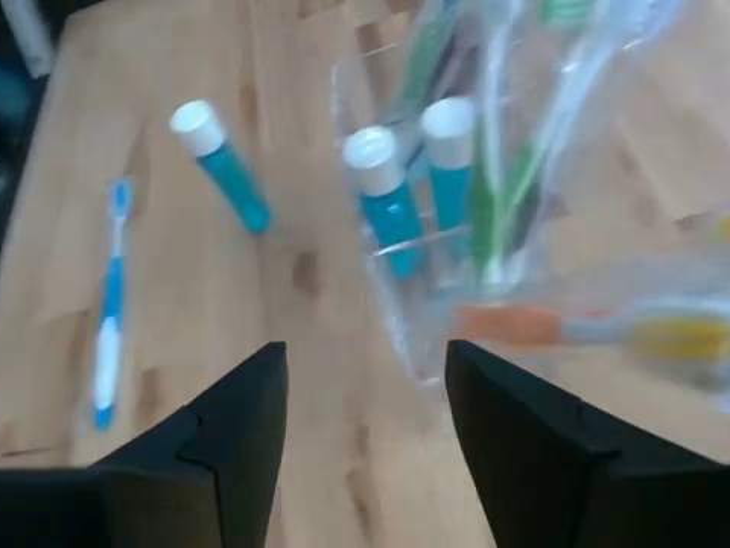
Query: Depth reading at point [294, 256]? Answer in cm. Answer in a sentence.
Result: Its depth is about 30.2 cm.
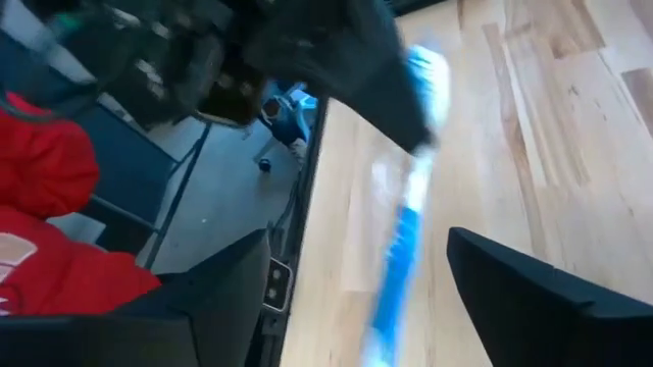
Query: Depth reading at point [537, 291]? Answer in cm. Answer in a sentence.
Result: Its depth is about 6.7 cm.
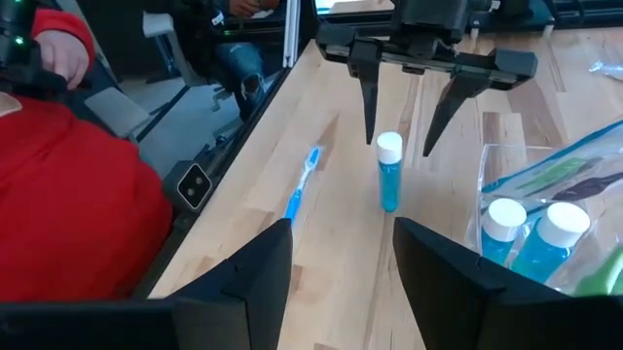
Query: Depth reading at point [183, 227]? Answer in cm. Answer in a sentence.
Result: Its depth is about 36.9 cm.
